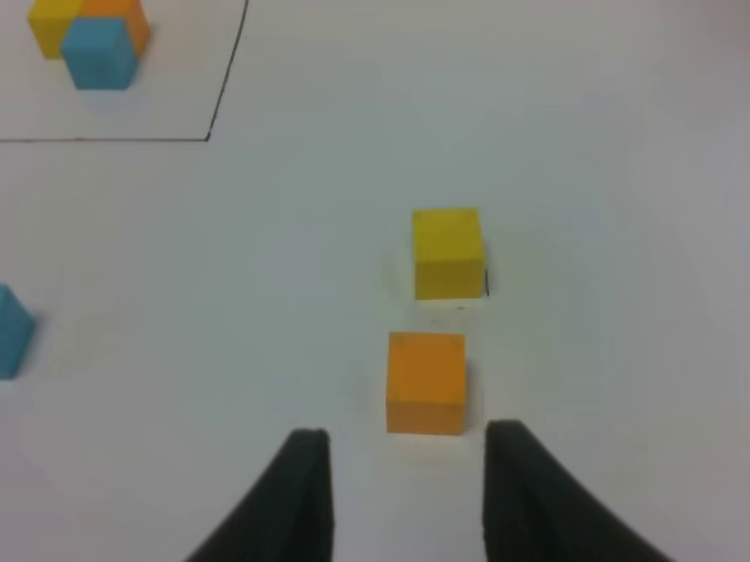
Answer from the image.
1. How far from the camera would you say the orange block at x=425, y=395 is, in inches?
Roughly 14.0 in
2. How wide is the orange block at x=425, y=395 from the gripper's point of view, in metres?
Roughly 0.039 m
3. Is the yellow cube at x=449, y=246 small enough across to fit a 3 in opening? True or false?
True
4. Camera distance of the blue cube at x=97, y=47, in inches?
Roughly 20.8 in
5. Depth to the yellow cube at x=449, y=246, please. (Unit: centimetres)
Roughly 41.1 cm
